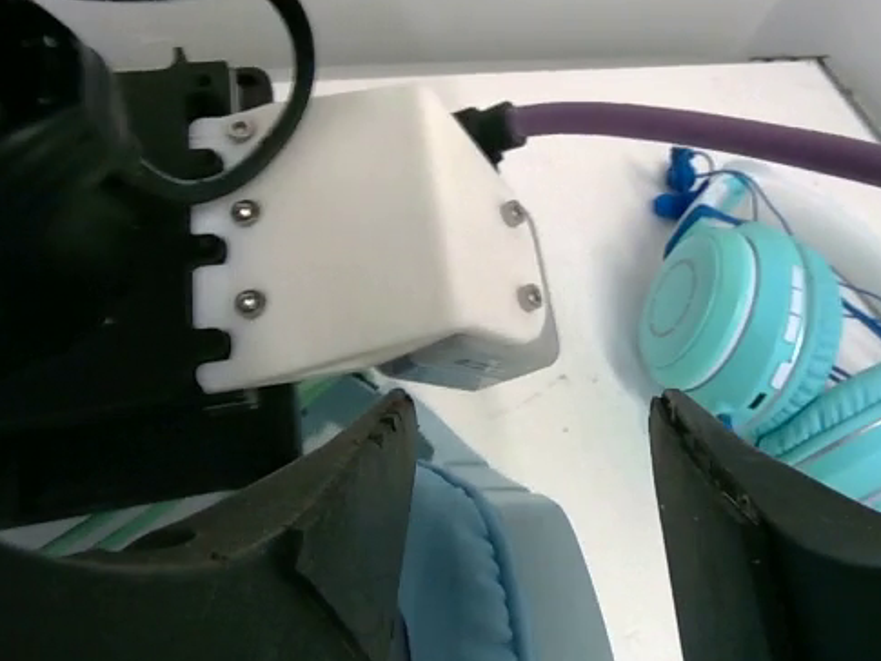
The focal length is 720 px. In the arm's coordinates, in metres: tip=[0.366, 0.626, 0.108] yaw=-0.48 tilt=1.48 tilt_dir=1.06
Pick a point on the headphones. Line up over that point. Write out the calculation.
Headphones: pixel (745, 311)
Spot straight below the gripper: (415, 562)
Error right in the image ≈ 0.098 m
Error up in the image ≈ 0.079 m
Image right, in the arm's axes = (cos(yaw), sin(yaw)) = (cos(-0.48), sin(-0.48)) = (0.887, -0.462)
Image up, in the arm's axes = (-sin(yaw), cos(yaw)) = (0.462, 0.887)
Move = error right × image right + error up × image up = 0.098 × (0.887, -0.462) + 0.079 × (0.462, 0.887) = (0.123, 0.025) m
Target = tip + move = (0.366, 0.626) + (0.123, 0.025) = (0.489, 0.651) m
Distance to move = √(0.123² + 0.025²) = 0.126 m
Already lined up (within 0.02 m)? 0.126 ≥ 0.02, so no
